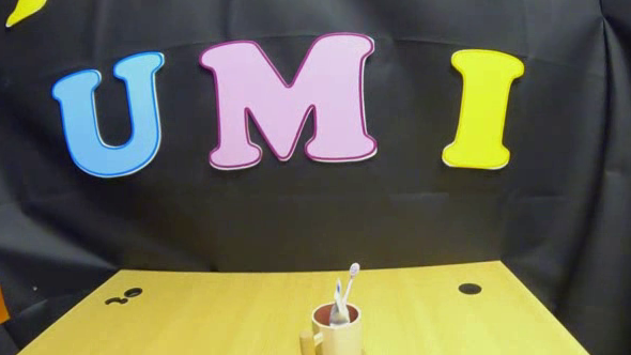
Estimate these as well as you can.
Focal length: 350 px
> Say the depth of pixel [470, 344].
Its depth is about 43.8 centimetres.
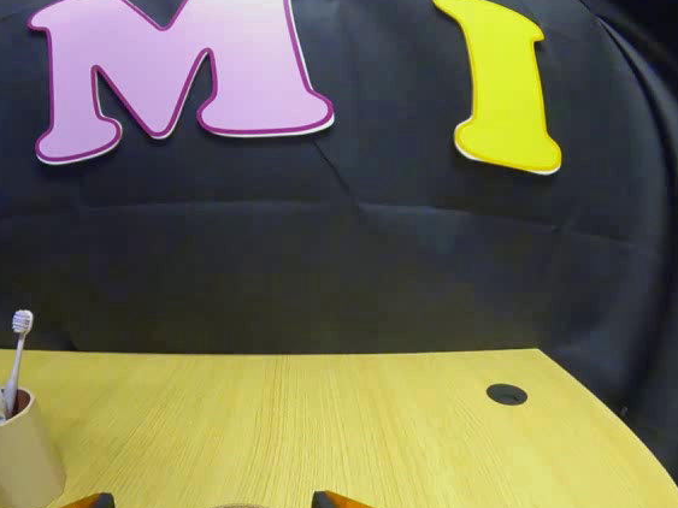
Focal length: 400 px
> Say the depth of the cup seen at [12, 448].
Its depth is about 17.8 centimetres.
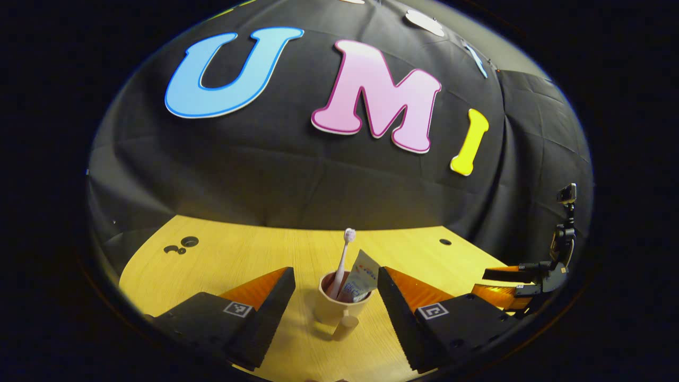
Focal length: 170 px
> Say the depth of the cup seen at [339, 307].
Its depth is about 16.9 centimetres.
